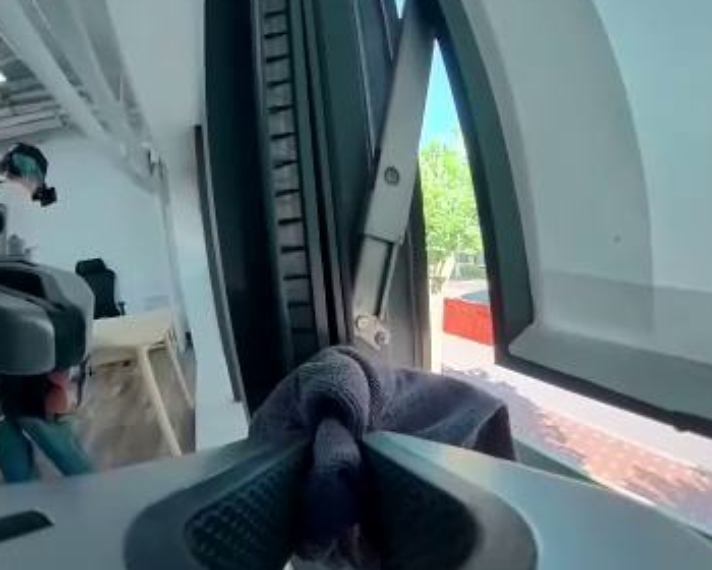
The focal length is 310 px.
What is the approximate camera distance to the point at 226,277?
171 mm

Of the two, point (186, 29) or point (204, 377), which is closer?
point (186, 29)

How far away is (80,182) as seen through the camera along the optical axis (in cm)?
263.9

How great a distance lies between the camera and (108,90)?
5.464 feet

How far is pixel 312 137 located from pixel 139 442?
6.272 feet

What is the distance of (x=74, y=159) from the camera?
2.548 m

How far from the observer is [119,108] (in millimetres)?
1984

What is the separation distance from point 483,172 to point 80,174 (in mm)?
4154

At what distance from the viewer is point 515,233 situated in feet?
0.704

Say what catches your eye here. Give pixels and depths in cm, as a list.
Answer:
- cloth (369, 395): 10.3 cm

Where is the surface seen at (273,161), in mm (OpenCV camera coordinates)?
(-43, -65, 152)

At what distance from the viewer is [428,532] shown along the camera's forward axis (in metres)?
0.070

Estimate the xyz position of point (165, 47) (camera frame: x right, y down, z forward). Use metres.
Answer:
(-0.750, -0.949, 0.921)

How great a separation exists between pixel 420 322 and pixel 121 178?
13.193 feet

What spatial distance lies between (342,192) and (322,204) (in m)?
0.022

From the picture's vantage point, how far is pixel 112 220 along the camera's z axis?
292.0 cm

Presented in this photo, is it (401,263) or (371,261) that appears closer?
(371,261)

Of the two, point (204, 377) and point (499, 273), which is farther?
point (204, 377)
